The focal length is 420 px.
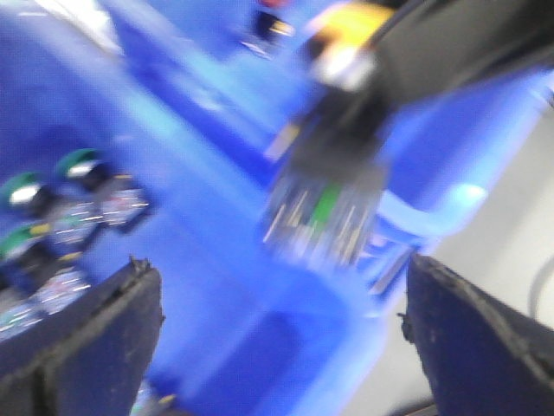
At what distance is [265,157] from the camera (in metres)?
0.280

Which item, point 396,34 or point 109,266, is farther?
point 109,266

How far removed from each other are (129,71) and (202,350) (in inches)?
9.60

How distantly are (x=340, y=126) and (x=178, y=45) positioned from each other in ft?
0.558

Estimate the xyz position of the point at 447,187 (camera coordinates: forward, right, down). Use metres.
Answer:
(0.266, 0.106, -0.001)

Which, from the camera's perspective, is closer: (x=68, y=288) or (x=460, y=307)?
(x=460, y=307)

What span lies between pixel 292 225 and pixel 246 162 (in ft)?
0.592

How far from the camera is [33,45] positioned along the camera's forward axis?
295 millimetres

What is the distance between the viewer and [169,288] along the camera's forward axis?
36.6 centimetres

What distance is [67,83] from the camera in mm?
306

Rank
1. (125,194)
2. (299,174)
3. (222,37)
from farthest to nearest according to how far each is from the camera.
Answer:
(222,37) > (125,194) > (299,174)

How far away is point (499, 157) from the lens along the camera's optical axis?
0.271m

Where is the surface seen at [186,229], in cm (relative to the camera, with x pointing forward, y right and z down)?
(37.7, -8.1, 3.6)

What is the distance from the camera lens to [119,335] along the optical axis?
0.086m

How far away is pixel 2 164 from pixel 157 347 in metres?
0.208

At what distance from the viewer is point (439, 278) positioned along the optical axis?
0.097 meters

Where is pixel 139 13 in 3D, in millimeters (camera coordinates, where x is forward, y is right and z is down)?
(281, -91, -115)

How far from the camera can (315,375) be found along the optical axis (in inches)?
9.54

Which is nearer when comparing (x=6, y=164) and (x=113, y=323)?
(x=113, y=323)

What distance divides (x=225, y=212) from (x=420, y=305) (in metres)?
0.172

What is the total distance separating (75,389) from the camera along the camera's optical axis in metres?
0.071

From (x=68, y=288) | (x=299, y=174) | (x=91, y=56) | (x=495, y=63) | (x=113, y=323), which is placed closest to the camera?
(x=113, y=323)

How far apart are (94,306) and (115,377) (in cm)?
1.6
